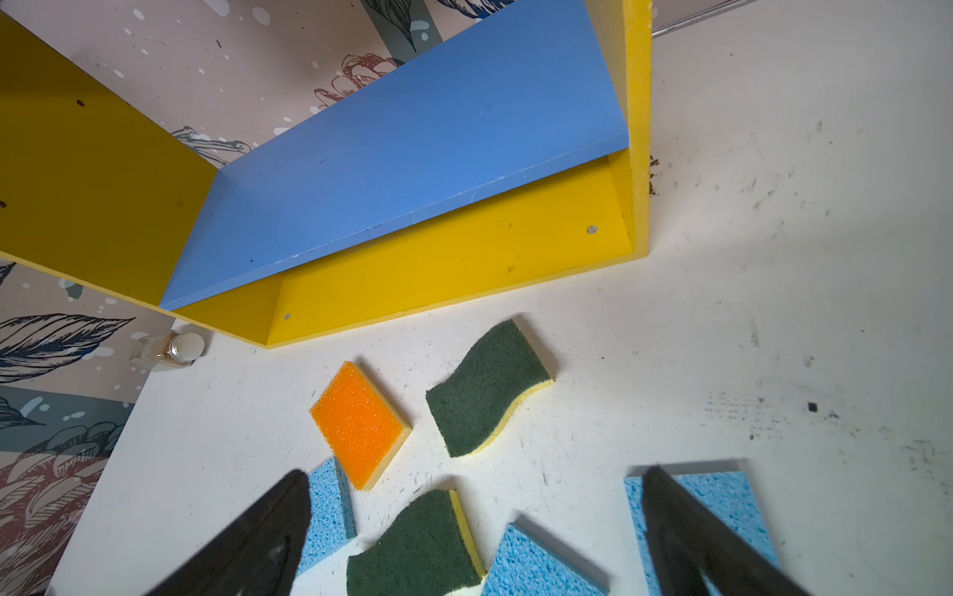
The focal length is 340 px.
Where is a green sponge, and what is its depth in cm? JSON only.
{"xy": [501, 371], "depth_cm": 30.1}
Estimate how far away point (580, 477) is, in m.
0.263
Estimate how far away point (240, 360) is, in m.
0.508
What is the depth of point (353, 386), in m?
0.370
